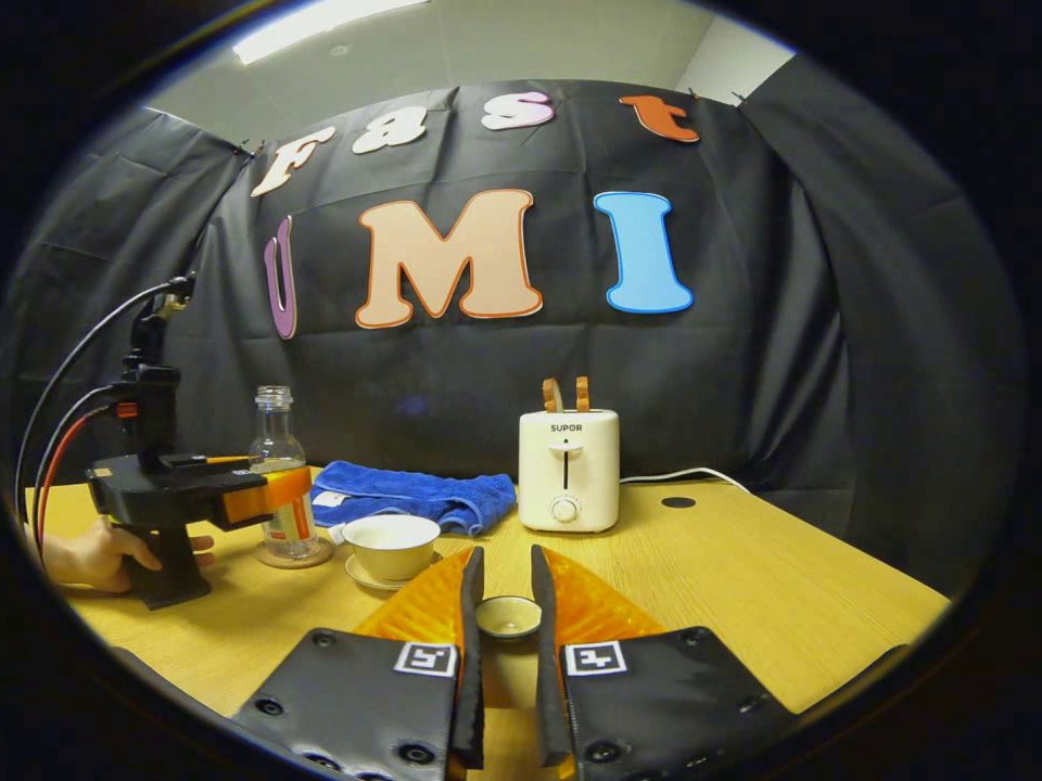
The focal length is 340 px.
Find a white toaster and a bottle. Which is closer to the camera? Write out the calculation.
White toaster: at (570, 440), depth ≈ 40.5 cm
Bottle: at (276, 451), depth ≈ 28.9 cm
Comparison: 28.9 < 40.5
Answer: bottle
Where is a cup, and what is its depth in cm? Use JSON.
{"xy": [392, 538], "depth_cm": 30.2}
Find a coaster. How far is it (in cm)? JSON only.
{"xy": [266, 557], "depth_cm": 27.8}
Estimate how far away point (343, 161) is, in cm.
67.9
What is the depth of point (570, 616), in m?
0.082
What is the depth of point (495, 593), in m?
0.271
